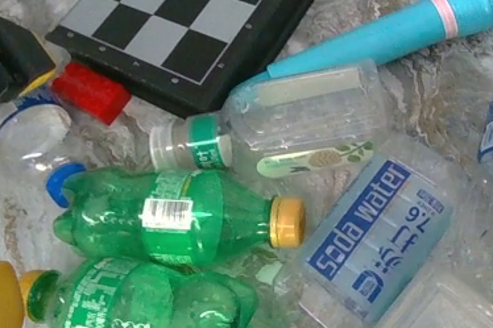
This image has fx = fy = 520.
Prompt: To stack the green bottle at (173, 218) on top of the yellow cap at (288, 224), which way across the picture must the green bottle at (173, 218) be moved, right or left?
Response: Right.

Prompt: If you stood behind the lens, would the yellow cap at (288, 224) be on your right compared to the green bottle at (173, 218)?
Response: Yes.

